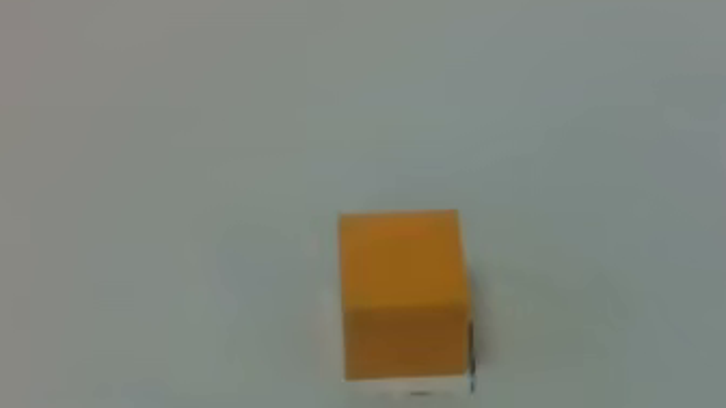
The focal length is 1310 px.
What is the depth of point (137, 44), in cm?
54.0
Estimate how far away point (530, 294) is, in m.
0.470
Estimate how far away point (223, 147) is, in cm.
50.6
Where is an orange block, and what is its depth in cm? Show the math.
Location: (405, 277)
Edges: (401, 212), (409, 376)
Span in pixels = sqrt((409 - 401)**2 + (376 - 212)**2) = 164 px
True span ~ 5.4 cm
Depth = focal length * true span / span in pixels = 1310 * 5.4 / 164 = 43.1 cm
